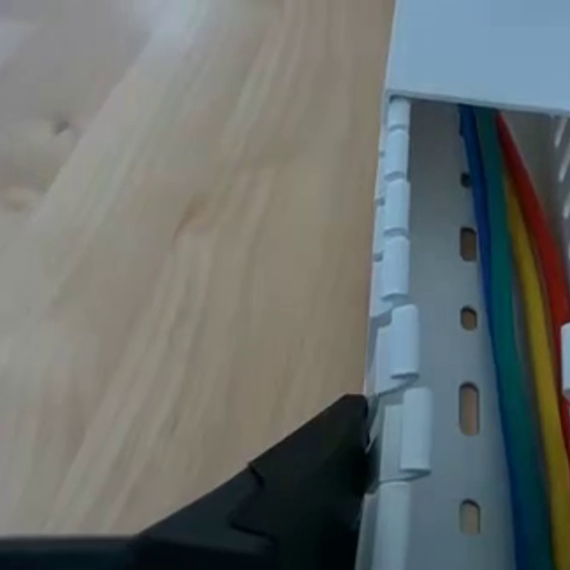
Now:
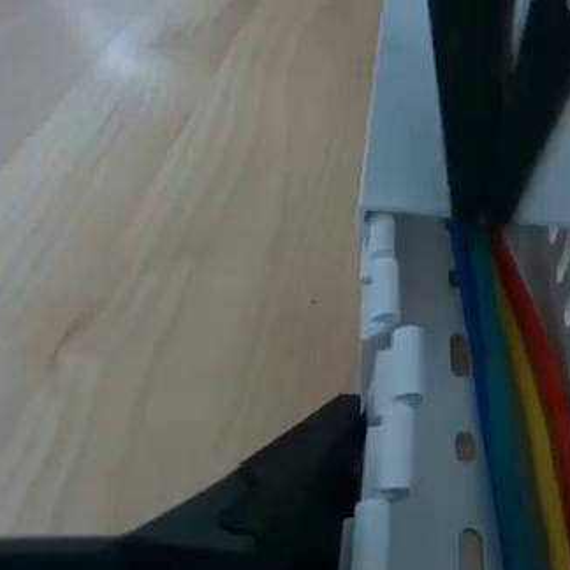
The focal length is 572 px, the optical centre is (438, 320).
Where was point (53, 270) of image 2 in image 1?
[165, 170]
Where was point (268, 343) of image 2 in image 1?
[347, 226]
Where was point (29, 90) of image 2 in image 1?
[125, 22]
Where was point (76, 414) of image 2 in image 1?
[198, 280]
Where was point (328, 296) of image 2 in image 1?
hidden
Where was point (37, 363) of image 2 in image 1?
[163, 242]
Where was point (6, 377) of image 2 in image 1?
[140, 252]
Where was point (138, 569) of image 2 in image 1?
on the gripper
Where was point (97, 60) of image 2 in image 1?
out of view
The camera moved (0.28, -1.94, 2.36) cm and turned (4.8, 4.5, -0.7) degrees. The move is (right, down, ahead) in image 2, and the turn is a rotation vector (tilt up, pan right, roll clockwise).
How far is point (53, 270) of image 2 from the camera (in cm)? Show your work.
Match in image 1: (165, 170)
Lens distortion: small
Corrected for the turn = (165, 170) rotated by (-4.8, -4.5, 0.7) degrees = (115, 211)
Disparity in x = 115 - 53 = 62 px
Pixels from centre = 115 - 438 = -323 px
Depth = (focal length * move right - pixels from centre * move ahead) / disparity = (572 * 0.28 - (-323) * 2.36) / 62 = (160.16 - (-762.28)) / 62 = 922.44 / 62 = 14.9 cm
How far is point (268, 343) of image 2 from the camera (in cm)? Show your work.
Match in image 1: (347, 226)
Lens distortion: small
Corrected for the turn = (347, 226) rotated by (-4.8, -4.5, 0.7) degrees = (302, 272)
Disparity in y = 272 - 343 = -71 px
Pixels from centre = 272 - 320 = -48 px
Depth = (focal length * move down - pixels from centre * move ahead) / disparity = (572 * (-1.94) - (-48) * 2.36) / (-71) = (-1109.68 - (-113.28)) / (-71) = -996.4 / (-71) = 14.0 cm
